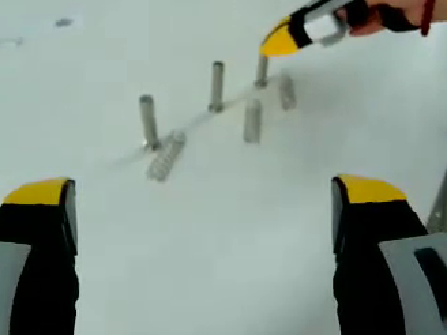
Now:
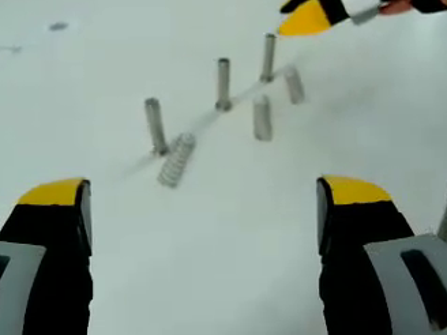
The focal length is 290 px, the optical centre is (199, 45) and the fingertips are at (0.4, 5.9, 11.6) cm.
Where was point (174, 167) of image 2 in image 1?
[164, 162]
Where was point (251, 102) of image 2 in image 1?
[243, 105]
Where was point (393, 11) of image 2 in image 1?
[364, 32]
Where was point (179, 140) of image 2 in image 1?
[170, 137]
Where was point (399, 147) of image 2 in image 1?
[385, 157]
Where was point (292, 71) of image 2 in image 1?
[285, 78]
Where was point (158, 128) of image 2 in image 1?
[151, 124]
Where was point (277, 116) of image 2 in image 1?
[267, 120]
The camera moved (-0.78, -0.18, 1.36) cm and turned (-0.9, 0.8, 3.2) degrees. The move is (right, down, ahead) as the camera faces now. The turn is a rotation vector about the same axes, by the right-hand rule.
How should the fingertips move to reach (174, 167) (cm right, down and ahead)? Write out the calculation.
Same point in image 1: (164, 162)
Lens distortion: small
With the camera's turn undone = (164, 162) rotated by (0.9, -0.8, -3.2) degrees = (167, 159)
Disparity in y = 159 - 167 = -8 px, too small to triangulate
Estimated depth ~ 22.9 cm
Right of the camera ~ -2.1 cm
Down from the camera ~ 10.3 cm
From the fingertips = (right, down, depth) - fingertips = (-2.1, 10.3, 22.9) - (0.4, 5.9, 11.6) = (-2.5, 4.4, 11.3) cm
Between the fingers? no
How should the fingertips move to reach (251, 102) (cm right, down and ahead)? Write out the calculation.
Same point in image 1: (243, 105)
Lens distortion: small
With the camera's turn undone = (243, 105) rotated by (0.9, -0.8, -3.2) degrees = (242, 98)
Disparity in x = 242 - 251 = -9 px, too small to triangulate
Estimated depth ~ 30.6 cm
Right of the camera ~ 5.7 cm
Down from the camera ~ 6.2 cm
From the fingertips = (right, down, depth) - fingertips = (5.7, 6.2, 30.6) - (0.4, 5.9, 11.6) = (5.3, 0.3, 19.0) cm
Between the fingers? no
